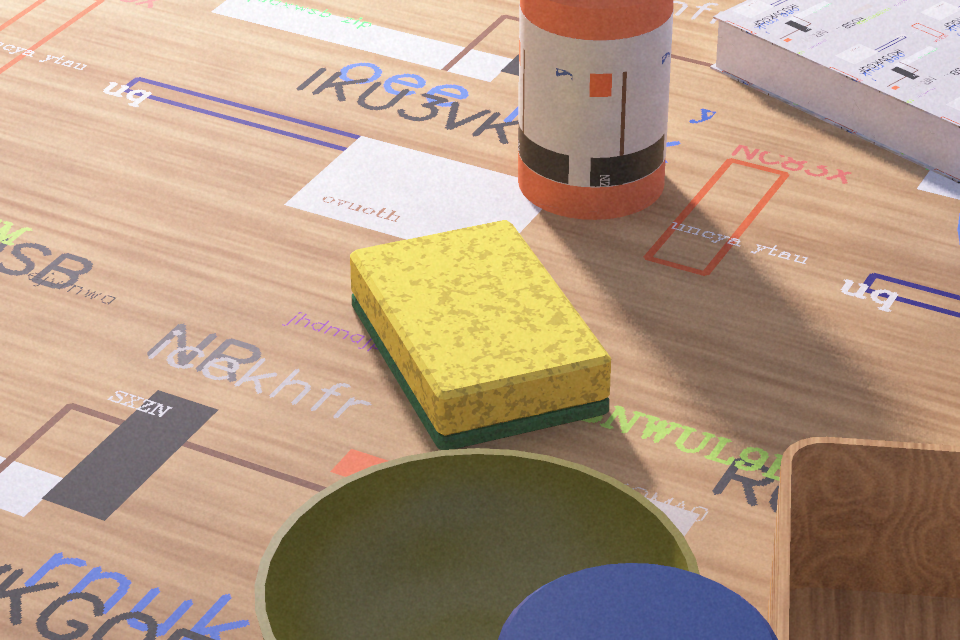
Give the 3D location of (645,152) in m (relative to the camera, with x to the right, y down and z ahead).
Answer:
(0.065, -0.066, 0.942)

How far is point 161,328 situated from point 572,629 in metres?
0.36

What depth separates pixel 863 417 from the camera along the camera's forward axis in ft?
2.77

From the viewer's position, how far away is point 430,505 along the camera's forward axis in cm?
76.4

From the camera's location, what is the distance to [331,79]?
104.6cm

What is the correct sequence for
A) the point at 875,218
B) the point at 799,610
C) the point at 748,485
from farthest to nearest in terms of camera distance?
the point at 875,218 > the point at 748,485 > the point at 799,610

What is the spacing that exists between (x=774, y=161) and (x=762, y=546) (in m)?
0.25

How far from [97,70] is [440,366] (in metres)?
0.30

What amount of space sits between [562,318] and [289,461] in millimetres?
110

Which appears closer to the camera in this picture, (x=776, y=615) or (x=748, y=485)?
(x=776, y=615)

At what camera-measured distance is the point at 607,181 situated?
3.088ft

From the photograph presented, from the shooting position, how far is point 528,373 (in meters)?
0.82

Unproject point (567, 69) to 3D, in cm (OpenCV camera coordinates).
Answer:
(3.3, -9.5, 91.6)

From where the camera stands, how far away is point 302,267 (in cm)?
92.2

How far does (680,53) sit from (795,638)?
1.276 ft

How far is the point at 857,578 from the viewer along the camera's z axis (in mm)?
759

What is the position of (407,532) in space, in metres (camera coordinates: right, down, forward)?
(-0.023, 0.067, 0.761)

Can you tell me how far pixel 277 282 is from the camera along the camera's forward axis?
2.997 ft

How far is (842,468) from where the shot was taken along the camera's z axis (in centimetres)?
73.5

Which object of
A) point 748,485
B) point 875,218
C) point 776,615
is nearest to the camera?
point 776,615

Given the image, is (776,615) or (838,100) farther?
(838,100)

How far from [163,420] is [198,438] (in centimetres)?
1.7
